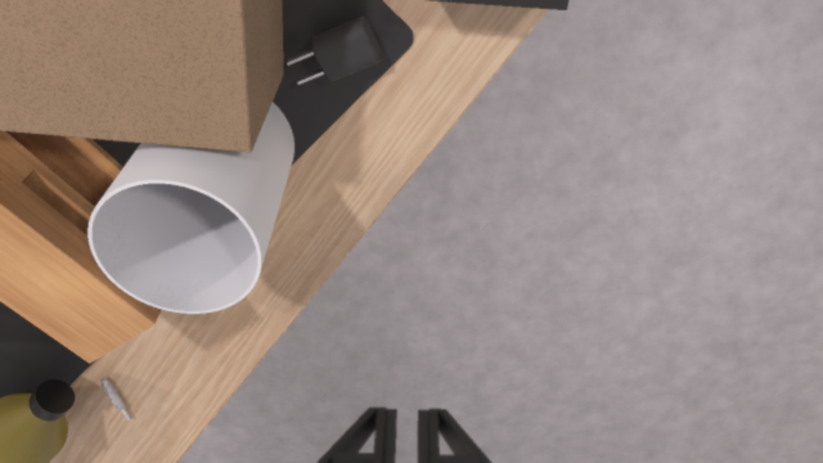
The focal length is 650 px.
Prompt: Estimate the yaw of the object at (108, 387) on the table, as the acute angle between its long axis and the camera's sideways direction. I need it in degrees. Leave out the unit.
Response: 81

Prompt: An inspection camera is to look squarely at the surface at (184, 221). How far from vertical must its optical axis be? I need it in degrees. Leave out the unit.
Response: 90

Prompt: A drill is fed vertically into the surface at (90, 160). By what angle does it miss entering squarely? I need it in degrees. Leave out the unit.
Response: 0

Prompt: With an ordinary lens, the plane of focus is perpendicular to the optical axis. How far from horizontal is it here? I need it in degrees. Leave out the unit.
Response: 36

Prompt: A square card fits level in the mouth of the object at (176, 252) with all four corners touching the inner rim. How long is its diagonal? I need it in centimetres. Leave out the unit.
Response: 8.1

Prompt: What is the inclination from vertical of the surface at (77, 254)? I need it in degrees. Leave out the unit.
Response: 1

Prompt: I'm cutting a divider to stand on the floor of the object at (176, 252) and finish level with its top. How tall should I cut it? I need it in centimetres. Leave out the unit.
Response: 11.1

